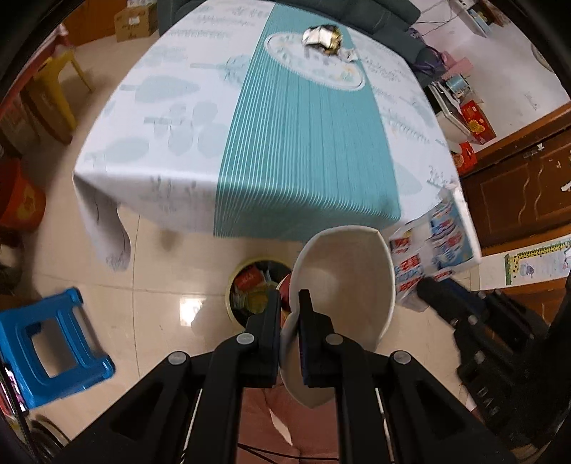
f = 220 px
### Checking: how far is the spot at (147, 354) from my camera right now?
0.654 m

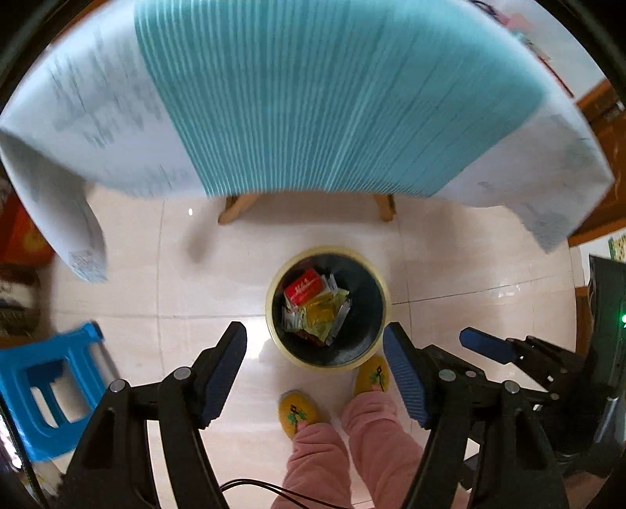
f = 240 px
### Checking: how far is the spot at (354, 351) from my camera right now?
0.481 m

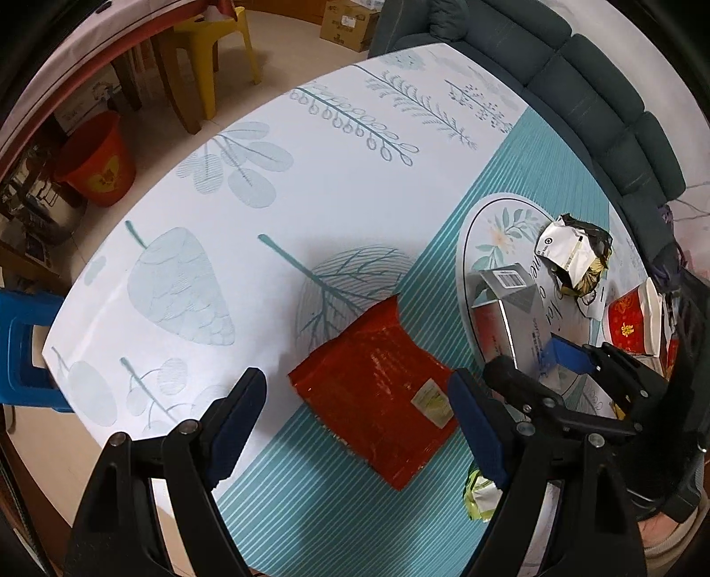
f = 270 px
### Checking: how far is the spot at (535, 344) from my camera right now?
0.147 m

